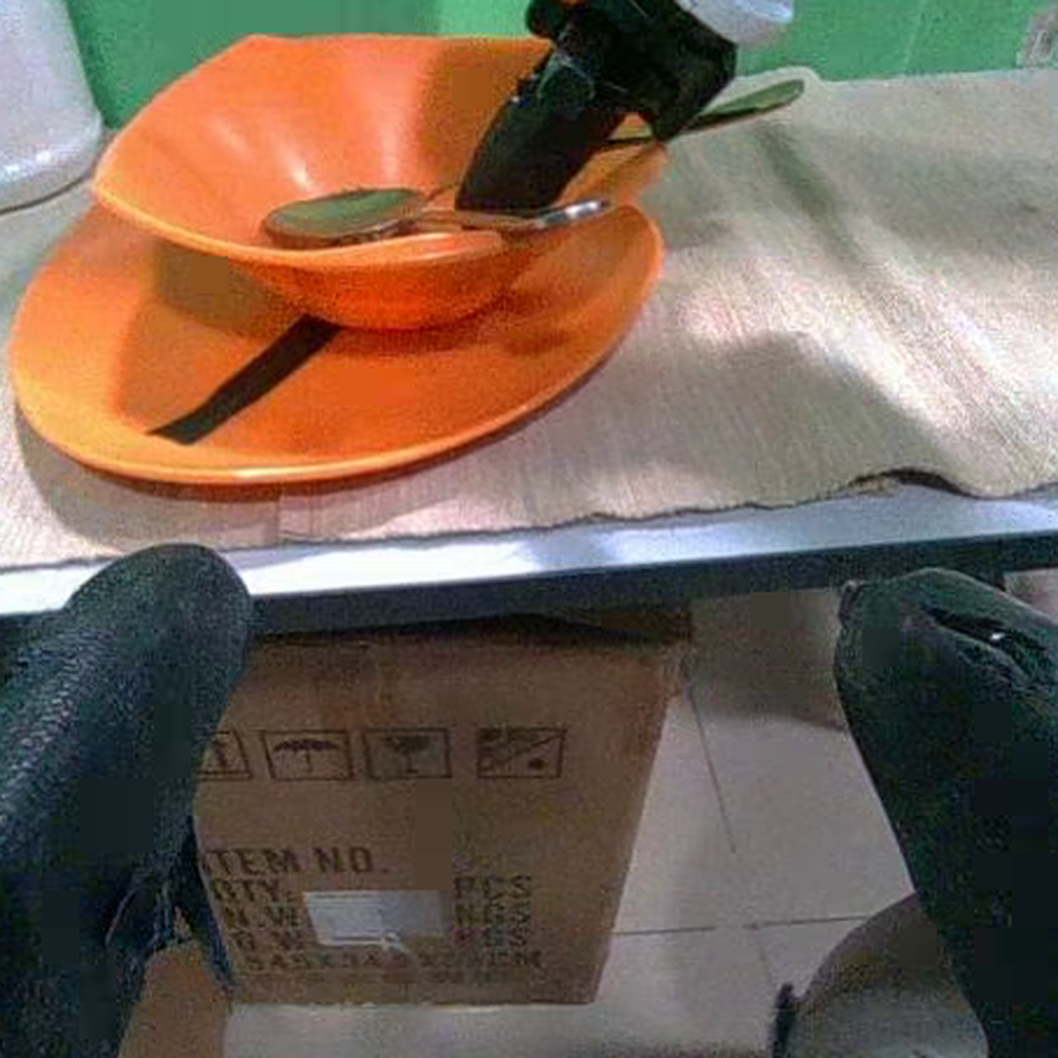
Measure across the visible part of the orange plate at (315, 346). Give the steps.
Physical size ≈ 19.1 cm
Opposite edges: (10, 348), (613, 345)
Size in the image = √((613 − 10)² + (348 − 345)²) = 603 px
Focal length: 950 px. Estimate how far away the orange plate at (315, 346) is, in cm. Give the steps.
Depth = focal length × physical size / size in the image = 950 × 19.1 / 603 = 30.1 cm
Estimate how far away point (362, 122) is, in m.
0.367
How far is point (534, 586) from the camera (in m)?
0.255
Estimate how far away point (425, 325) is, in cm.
30.6
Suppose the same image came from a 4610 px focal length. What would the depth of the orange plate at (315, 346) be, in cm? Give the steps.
Depth = focal length × physical size / size in the image = 4610 × 19.1 / 603 = 146.0 cm
